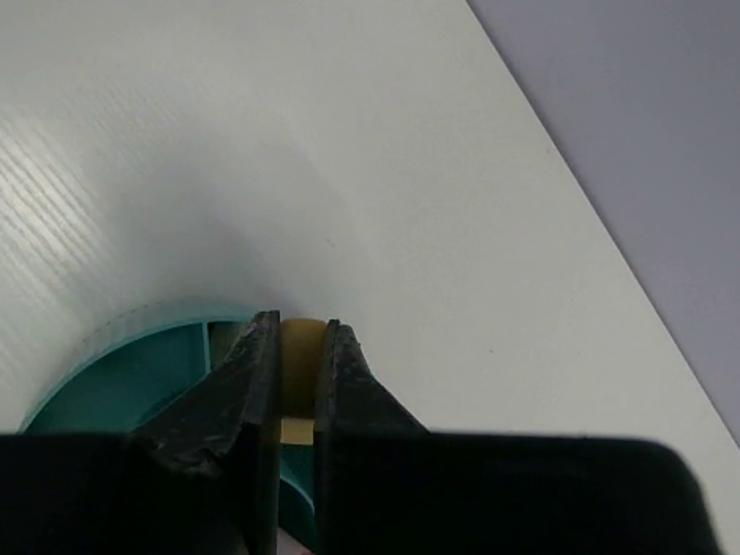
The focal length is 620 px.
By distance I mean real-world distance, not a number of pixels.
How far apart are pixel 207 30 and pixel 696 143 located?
238 millimetres

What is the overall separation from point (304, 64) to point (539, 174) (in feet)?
0.507

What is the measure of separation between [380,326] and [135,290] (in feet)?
0.422

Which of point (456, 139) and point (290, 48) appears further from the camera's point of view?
point (456, 139)

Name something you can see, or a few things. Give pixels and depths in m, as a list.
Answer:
- thin beige block (299, 389): 0.120 m

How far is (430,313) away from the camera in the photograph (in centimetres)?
35.0

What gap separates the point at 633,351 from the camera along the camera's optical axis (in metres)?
0.409

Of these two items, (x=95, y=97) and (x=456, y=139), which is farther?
(x=456, y=139)

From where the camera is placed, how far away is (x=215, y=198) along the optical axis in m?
0.300

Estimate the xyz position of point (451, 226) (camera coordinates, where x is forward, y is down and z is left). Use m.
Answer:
(0.352, -0.029, -0.045)

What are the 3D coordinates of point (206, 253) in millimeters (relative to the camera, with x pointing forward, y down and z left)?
(300, -12, 80)

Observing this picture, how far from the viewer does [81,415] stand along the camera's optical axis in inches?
10.89

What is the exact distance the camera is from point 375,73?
0.328 metres

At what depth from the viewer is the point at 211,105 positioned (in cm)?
29.6

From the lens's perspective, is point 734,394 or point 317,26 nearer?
point 317,26

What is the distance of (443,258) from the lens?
351 millimetres

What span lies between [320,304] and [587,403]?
18.8 cm

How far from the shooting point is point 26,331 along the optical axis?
0.270m
